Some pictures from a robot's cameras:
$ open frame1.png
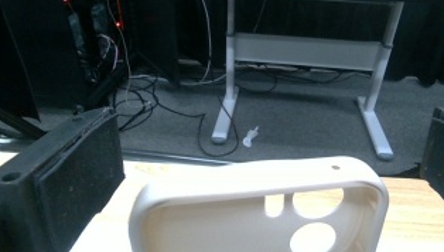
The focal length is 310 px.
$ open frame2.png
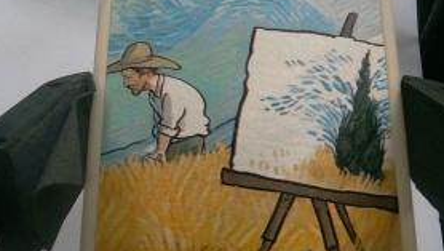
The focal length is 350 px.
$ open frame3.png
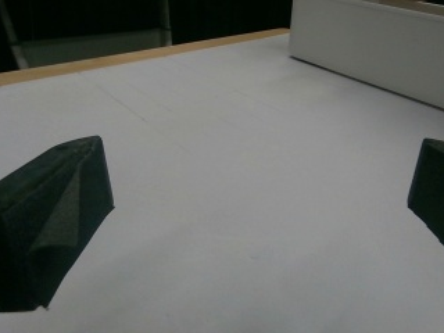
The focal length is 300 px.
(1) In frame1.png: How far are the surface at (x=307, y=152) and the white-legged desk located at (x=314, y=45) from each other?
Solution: 0.55 metres
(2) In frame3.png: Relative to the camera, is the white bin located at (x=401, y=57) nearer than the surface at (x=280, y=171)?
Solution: no
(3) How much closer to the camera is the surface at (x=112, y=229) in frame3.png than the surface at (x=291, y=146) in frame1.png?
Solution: 1.21 metres
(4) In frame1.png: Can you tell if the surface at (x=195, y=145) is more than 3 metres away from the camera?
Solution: no
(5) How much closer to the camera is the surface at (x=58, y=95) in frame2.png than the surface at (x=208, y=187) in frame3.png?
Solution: 0.14 metres
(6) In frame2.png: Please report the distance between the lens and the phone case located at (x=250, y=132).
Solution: 0.08 metres
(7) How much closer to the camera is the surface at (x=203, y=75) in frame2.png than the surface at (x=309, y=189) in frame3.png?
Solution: 0.14 metres
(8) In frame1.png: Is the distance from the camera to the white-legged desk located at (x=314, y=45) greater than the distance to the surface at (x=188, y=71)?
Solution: no
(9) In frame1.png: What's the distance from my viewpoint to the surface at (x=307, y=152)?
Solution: 1.36 metres
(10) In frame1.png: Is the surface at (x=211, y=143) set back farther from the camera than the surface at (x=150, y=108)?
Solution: no
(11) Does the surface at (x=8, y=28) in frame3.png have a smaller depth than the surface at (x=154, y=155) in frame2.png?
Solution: no
